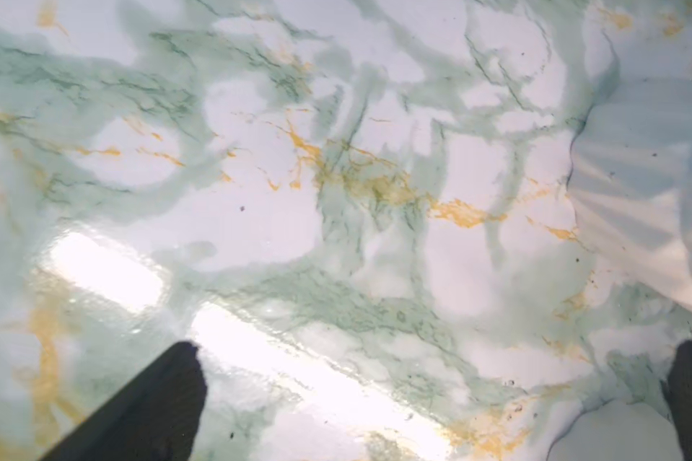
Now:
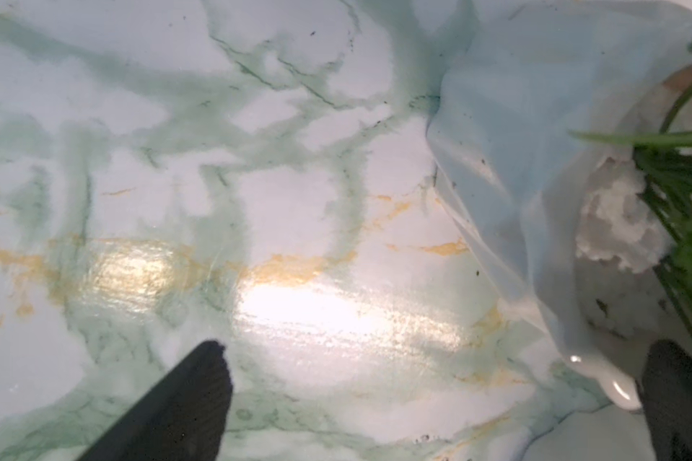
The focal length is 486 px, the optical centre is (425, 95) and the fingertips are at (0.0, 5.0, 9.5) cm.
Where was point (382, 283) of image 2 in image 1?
[516, 246]
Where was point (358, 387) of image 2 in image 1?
[479, 323]
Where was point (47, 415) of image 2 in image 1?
[279, 270]
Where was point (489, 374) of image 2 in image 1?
[566, 345]
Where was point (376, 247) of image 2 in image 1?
[519, 216]
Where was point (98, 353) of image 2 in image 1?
[327, 233]
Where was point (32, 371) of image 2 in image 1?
[283, 232]
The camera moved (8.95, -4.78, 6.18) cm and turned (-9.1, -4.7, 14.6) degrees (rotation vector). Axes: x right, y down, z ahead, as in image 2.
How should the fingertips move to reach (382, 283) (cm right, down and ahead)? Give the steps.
In image 1: (516, 246)
Lens distortion: small
Corrected for the turn = (516, 246) rotated by (9.1, 4.7, -14.6) degrees = (579, 136)
Parallax in x = 579 - 382 = 197 px
Pixels from centre = 579 - 425 = 154 px
Depth = (focal length × move right - pixels from centre × move ahead) / parallax = (486 × 8.95 - 154 × 6.18) / 197 = (4349.7 - 951.72) / 197 = 3397.98 / 197 = 17.2 cm
Right of the camera ≈ -1.5 cm
Down from the camera ≈ 6.3 cm
From the fingertips = (right, down, depth) - fingertips = (-1.5, 6.3, 17.2) - (0.0, 5.0, 9.5) = (-1.5, 1.3, 7.7) cm
Is that point where the fingertips would close? no
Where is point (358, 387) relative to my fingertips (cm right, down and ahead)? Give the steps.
In image 1: (479, 323)
Lens distortion: small
Corrected for the turn = (479, 323) rotated by (9.1, 4.7, -14.6) degrees = (560, 214)
Parallax in x = 560 - 358 = 202 px
Pixels from centre = 560 - 425 = 135 px
Depth = (focal length × move right - pixels from centre × move ahead) / parallax = (486 × 8.95 - 135 × 6.18) / 202 = (4349.7 - 834.3) / 202 = 3515.4 / 202 = 17.4 cm
Right of the camera ≈ -2.4 cm
Down from the camera ≈ 9.9 cm
From the fingertips = (right, down, depth) - fingertips = (-2.4, 9.9, 17.4) - (0.0, 5.0, 9.5) = (-2.4, 4.9, 7.9) cm
Is that point where the fingertips would close? no
